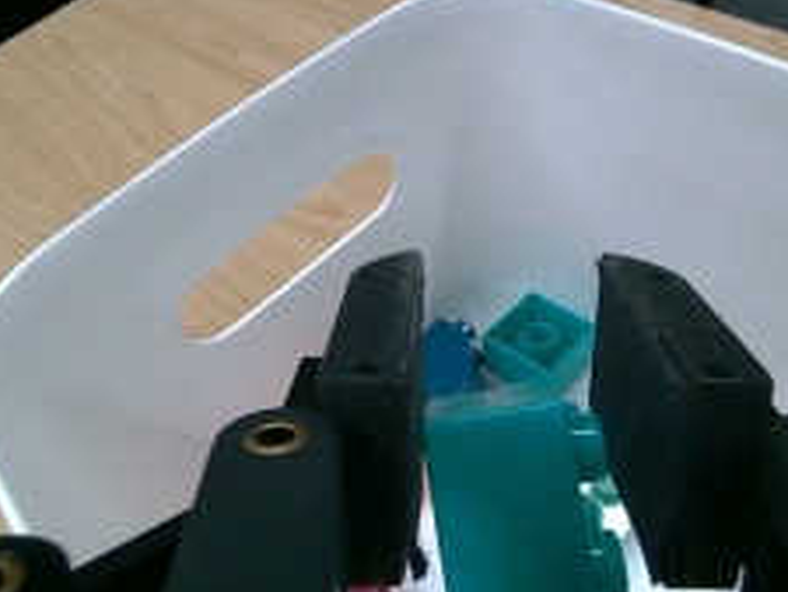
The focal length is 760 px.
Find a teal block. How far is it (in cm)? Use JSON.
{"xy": [527, 548], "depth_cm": 8.7}
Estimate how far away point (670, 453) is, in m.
0.077
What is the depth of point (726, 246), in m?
0.223
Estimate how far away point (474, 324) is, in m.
0.309
